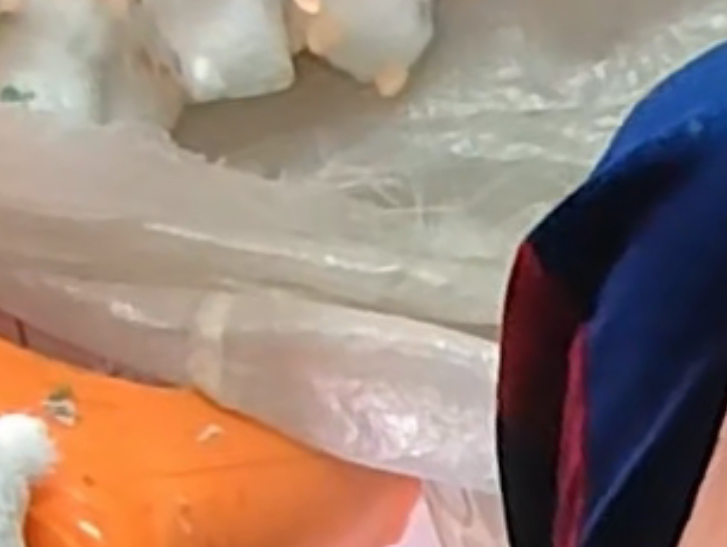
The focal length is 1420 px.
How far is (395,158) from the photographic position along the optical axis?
2.453ft

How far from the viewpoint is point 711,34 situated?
0.75m

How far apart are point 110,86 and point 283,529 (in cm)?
27.3

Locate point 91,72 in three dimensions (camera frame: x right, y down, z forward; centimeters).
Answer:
(-13.6, -10.0, 72.1)

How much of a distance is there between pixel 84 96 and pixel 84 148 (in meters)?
0.15

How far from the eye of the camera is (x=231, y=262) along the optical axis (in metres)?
0.63

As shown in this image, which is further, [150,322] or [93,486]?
[150,322]

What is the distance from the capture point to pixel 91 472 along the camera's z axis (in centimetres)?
47.7

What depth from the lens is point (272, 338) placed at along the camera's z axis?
606 millimetres

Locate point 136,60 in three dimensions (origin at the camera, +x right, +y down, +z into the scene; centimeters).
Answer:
(-11.6, -10.8, 73.9)

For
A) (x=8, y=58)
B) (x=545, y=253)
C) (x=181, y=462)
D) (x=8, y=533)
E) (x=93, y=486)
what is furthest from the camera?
(x=8, y=58)

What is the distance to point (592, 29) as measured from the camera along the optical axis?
0.76m

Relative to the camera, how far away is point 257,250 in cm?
62.1

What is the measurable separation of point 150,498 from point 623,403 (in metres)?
0.21

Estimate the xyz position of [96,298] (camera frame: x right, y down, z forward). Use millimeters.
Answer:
(-118, 11, 634)

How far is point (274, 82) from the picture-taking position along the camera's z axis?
72.3cm

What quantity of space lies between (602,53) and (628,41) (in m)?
0.01

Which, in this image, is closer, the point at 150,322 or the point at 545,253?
the point at 545,253

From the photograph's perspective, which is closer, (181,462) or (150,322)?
(181,462)

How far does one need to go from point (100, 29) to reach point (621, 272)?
0.45 m

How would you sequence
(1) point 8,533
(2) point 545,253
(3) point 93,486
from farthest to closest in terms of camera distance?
(3) point 93,486, (1) point 8,533, (2) point 545,253

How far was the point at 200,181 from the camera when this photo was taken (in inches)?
23.90

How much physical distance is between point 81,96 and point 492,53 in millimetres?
217
